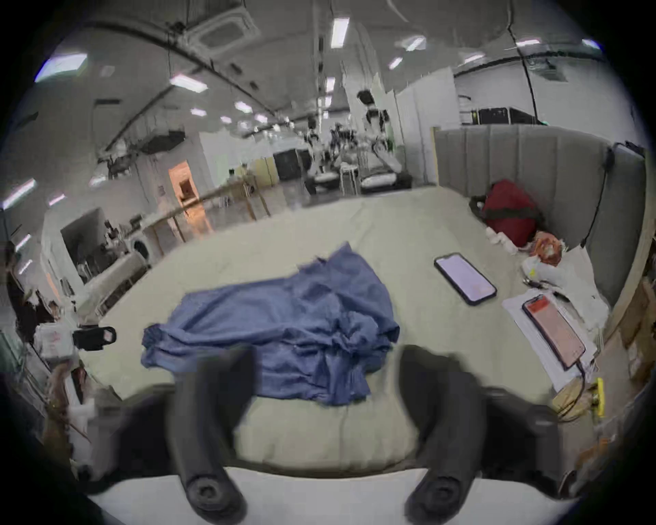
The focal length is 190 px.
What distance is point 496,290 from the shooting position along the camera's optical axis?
0.957ft

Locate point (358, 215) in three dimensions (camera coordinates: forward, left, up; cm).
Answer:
(82.8, -13.6, 20.8)

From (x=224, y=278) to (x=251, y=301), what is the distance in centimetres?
24.0

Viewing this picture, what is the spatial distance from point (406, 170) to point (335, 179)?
59.96 inches

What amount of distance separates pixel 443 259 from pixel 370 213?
0.462 m

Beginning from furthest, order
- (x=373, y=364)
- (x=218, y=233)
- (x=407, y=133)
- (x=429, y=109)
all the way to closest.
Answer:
(x=407, y=133) > (x=429, y=109) > (x=218, y=233) > (x=373, y=364)

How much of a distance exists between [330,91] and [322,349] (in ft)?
30.681

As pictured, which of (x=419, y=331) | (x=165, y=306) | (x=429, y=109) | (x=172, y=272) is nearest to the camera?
(x=419, y=331)

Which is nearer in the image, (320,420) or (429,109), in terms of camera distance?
(320,420)

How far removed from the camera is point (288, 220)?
1.013m

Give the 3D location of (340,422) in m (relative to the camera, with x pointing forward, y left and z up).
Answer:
(0.195, -0.017, -0.207)

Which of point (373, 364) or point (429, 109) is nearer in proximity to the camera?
point (373, 364)

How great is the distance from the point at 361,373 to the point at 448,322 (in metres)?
0.177

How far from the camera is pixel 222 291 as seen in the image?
0.492 meters

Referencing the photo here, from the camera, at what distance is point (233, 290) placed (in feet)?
1.597

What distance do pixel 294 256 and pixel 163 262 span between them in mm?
1131

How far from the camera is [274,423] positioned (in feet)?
0.666

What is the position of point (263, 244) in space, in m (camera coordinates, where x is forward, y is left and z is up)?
(0.782, 0.272, 0.078)

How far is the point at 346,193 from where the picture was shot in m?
3.297

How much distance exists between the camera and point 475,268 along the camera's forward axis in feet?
1.198

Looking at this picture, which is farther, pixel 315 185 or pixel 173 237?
pixel 315 185

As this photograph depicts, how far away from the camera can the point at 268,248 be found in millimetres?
730

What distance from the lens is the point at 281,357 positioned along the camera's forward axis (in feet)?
0.929
